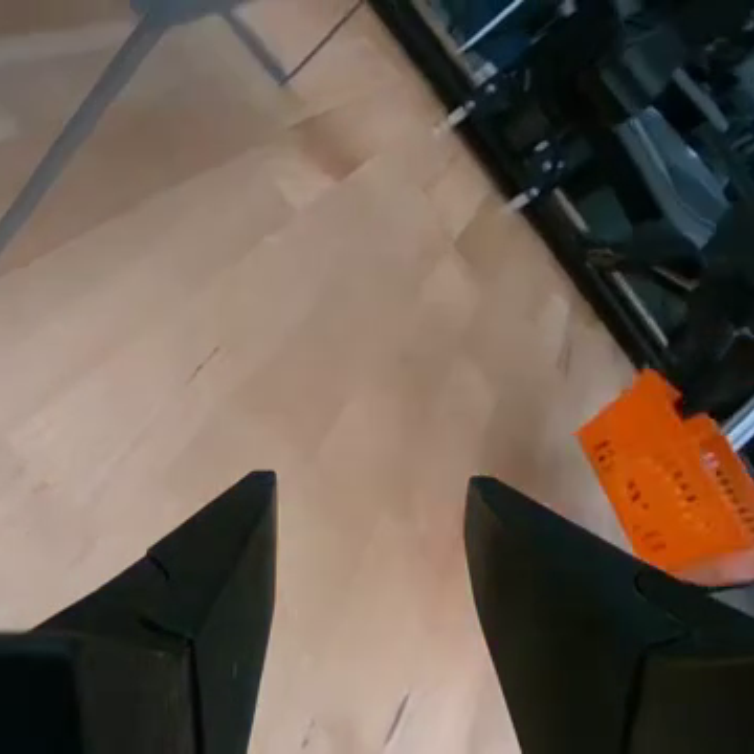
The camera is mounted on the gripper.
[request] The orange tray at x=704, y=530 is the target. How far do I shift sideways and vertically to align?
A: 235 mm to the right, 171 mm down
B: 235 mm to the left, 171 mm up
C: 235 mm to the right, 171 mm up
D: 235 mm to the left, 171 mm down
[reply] A
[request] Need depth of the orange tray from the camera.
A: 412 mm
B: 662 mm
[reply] A
